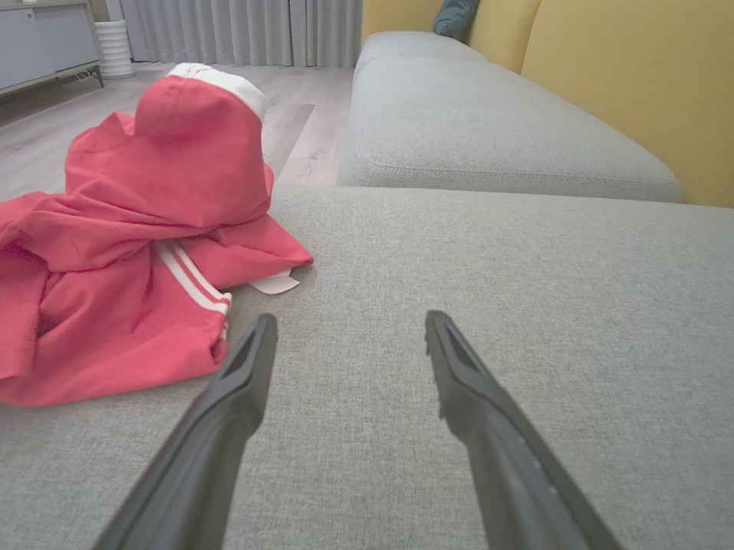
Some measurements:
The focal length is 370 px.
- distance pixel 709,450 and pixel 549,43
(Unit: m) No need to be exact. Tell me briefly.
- 1.39 m or so.
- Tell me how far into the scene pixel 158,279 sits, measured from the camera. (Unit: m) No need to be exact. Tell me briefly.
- 0.23 m, roughly.
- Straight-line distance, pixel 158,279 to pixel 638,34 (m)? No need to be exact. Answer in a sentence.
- It comes to 1.05 m.
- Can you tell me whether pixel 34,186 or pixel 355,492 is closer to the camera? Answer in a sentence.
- Pixel 355,492 is in front.
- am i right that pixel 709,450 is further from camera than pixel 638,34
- No.
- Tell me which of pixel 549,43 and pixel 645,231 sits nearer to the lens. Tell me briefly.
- Pixel 645,231, I think.
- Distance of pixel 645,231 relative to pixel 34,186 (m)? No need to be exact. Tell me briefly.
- Around 1.66 m, point to point.
